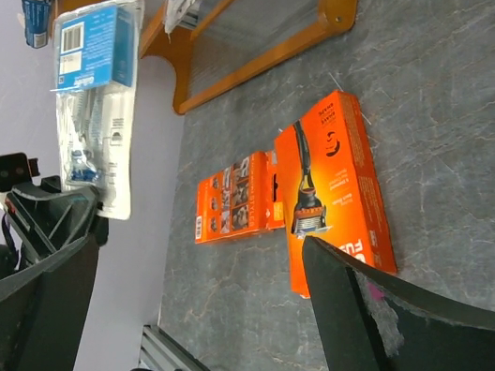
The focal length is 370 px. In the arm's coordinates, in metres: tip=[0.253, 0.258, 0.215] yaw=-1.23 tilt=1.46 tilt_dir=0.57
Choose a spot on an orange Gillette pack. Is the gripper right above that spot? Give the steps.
Orange Gillette pack: at (325, 170)
Going straight down, the gripper lands at: (486, 287)
Error right in the image ≈ -0.088 m
Error up in the image ≈ 0.122 m
Image right, in the arm's axes = (cos(yaw), sin(yaw)) = (cos(-1.23), sin(-1.23)) = (0.334, -0.942)
Image up, in the arm's axes = (-sin(yaw), cos(yaw)) = (0.942, 0.334)
Move = error right × image right + error up × image up = -0.088 × (0.334, -0.942) + 0.122 × (0.942, 0.334) = (0.086, 0.124) m
Goal = tip + move = (0.253, 0.258) + (0.086, 0.124) = (0.339, 0.382) m
Distance to move = √(0.086² + 0.124²) = 0.151 m
Lined up (within 0.02 m)? 0.151 ≥ 0.02, so no
